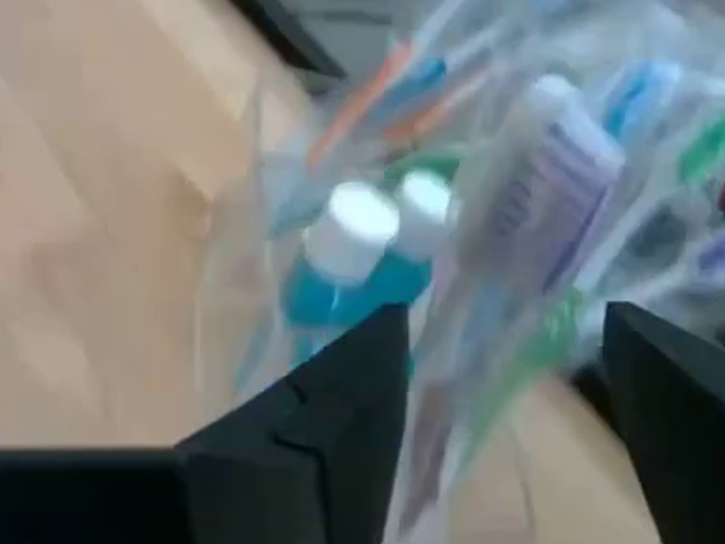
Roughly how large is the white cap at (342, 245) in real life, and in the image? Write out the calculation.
Actual size ≈ 3.0 cm
Opposite edges: (322, 274), (379, 192)
Size in the image = sqrt((379 - 322)^2 + (274 - 192)^2) = 100 px
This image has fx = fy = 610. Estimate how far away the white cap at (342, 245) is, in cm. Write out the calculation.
Depth = focal length * actual size / size in the image = 610 * 3.0 / 100 = 18.3 cm
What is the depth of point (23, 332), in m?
0.200
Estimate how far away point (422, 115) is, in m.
0.226
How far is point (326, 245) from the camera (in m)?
0.176
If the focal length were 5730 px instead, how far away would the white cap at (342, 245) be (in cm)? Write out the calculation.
Depth = focal length * actual size / size in the image = 5730 * 3.0 / 100 = 171.9 cm
